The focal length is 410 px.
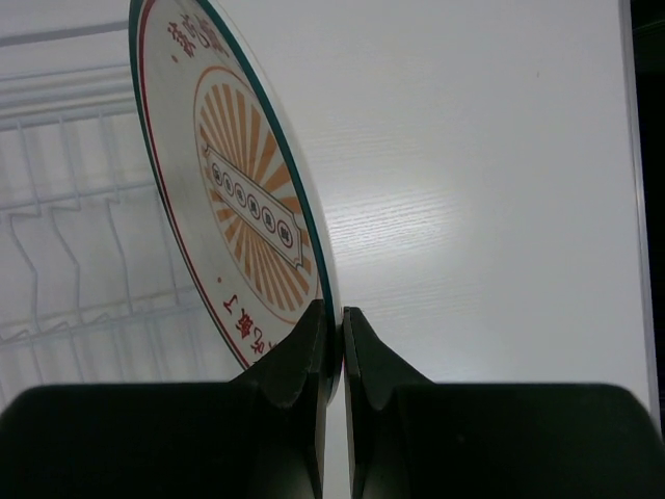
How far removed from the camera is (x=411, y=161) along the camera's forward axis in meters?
0.386

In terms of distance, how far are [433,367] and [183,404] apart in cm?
39.6

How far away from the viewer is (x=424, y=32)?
1.248ft

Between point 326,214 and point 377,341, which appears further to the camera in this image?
point 326,214

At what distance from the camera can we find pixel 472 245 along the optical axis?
39.9 centimetres

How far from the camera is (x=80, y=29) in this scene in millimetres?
336

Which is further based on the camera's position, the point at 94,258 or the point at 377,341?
the point at 94,258

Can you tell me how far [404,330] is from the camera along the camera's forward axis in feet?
1.293

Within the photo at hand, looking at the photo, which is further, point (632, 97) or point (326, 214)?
point (632, 97)

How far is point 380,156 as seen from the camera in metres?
0.381

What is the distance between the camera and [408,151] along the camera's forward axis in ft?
1.262

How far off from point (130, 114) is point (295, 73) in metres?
0.147

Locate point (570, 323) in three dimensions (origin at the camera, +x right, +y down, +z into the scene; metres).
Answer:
(0.240, 0.072, 0.422)

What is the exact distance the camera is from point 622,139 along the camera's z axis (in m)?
0.420

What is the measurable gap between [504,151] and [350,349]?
1.186ft

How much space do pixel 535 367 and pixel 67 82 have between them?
0.508 metres

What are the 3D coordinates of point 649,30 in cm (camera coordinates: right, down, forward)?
(31.9, -23.0, 41.7)

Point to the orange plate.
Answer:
(244, 198)
